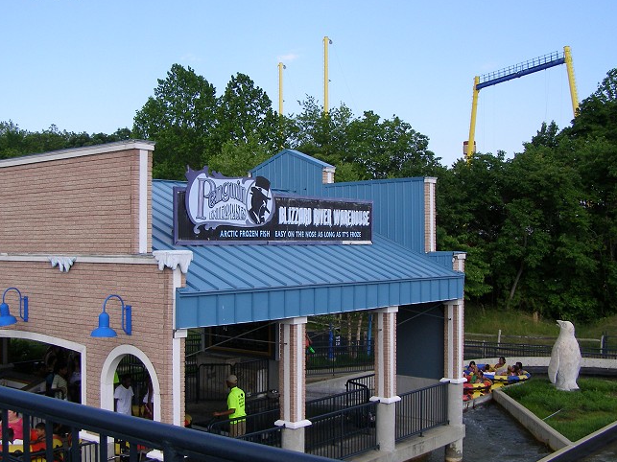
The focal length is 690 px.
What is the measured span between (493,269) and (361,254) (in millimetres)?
27158

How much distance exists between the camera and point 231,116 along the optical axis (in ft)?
173

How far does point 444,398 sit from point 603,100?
4235 centimetres

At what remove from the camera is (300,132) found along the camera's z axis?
50.4m

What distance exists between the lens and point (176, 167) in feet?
175

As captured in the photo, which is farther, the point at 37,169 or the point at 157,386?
the point at 37,169

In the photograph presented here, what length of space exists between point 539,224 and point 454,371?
84.2ft

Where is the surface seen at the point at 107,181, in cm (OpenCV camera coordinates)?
(-340, -84, 1156)

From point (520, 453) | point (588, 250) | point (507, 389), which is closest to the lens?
point (520, 453)

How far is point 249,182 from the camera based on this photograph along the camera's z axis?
13.5m

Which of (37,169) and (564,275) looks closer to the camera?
(37,169)

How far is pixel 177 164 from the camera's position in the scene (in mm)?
53929

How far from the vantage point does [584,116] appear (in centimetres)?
5133

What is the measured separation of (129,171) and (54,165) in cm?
226

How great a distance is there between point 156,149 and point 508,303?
2911 cm

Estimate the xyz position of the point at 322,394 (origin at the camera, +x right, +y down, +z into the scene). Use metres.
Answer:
(0.44, 5.02, 21.26)

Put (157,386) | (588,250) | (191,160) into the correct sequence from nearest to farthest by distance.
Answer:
(157,386) < (588,250) < (191,160)

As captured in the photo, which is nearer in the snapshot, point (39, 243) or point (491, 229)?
point (39, 243)

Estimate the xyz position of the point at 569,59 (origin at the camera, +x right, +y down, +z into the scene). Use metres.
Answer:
(25.25, -16.59, 67.10)

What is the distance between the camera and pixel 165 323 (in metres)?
10.4

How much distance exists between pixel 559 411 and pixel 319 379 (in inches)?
292

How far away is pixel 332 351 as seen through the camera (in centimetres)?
2586

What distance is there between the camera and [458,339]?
687 inches
